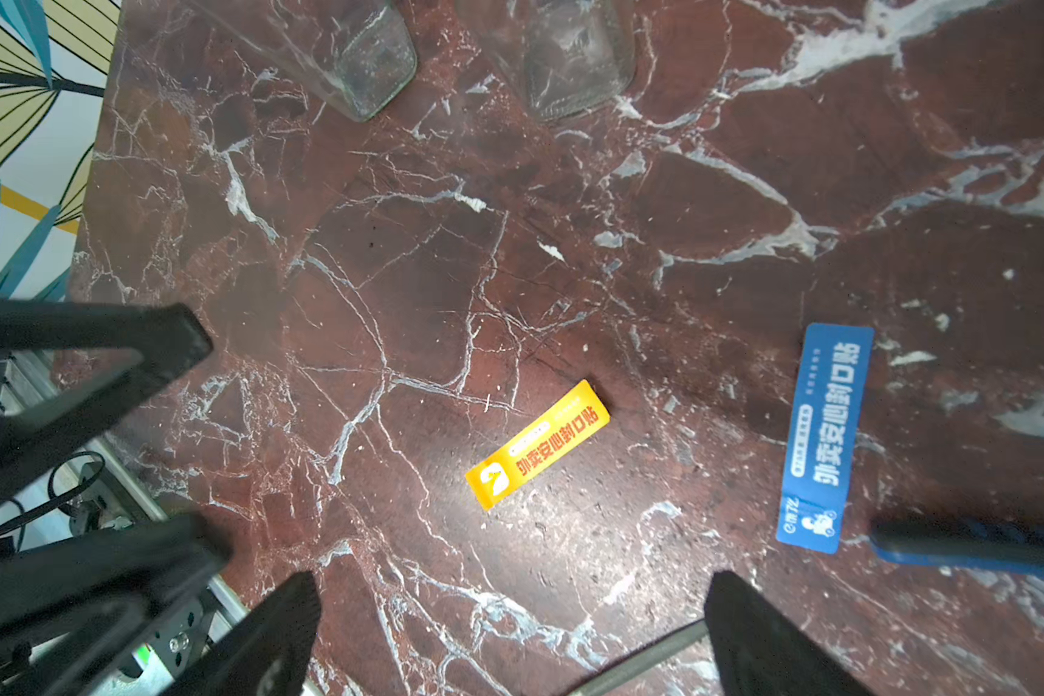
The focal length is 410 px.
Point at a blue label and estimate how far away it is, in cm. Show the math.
Location: (837, 348)
Endpoints: (804, 547), (840, 326)
Span in the image = √((840 − 804)² + (547 − 326)²) = 224 px
Actual span ≈ 7.9 cm
Depth = focal length × actual span ÷ span in the image = 410 × 7.9 ÷ 224 = 14.5 cm
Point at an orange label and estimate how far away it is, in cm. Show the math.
Location: (574, 419)
Endpoints: (473, 491), (598, 399)
Span in the image = √((598 − 473)² + (491 − 399)²) = 155 px
Actual span ≈ 8.0 cm
Depth = focal length × actual span ÷ span in the image = 410 × 8.0 ÷ 155 = 21.2 cm
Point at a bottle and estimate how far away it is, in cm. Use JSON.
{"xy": [558, 47], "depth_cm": 20.0}
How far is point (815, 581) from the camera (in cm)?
15.8
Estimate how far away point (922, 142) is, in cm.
14.5
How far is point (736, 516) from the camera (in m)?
0.170
